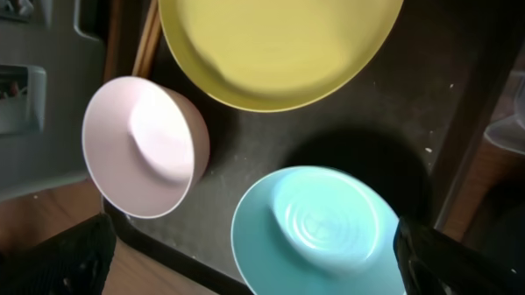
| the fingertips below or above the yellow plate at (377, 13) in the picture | below |
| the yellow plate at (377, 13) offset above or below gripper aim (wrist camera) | up by 6.7 cm |
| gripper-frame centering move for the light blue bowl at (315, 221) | right by 5.2 cm, down by 8.9 cm |
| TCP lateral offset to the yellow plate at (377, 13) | right by 8.4 cm |
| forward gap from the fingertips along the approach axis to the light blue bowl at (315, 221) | 11.1 cm |
